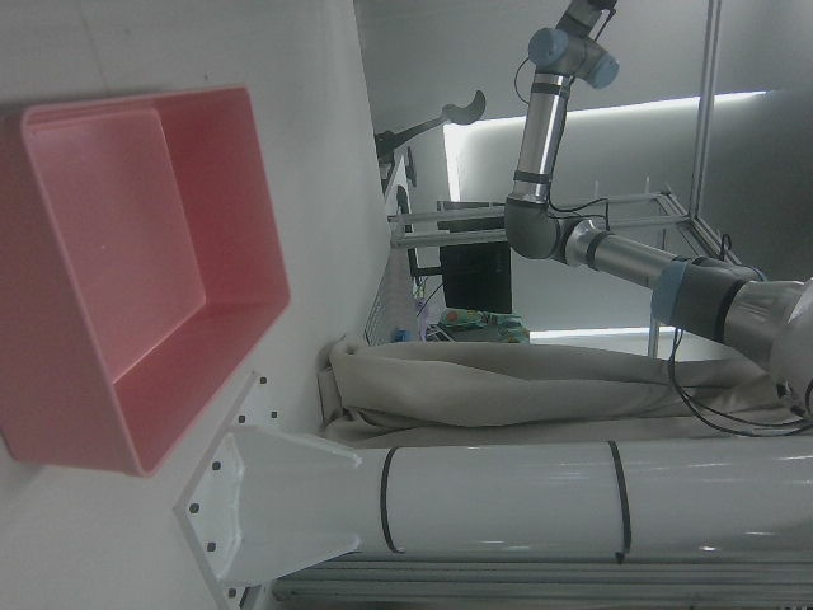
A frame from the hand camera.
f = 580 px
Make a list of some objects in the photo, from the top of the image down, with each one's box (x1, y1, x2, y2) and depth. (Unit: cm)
pink plastic bin: [0, 88, 290, 475], 56.6 cm
beige cloth: [320, 341, 789, 447], 103.7 cm

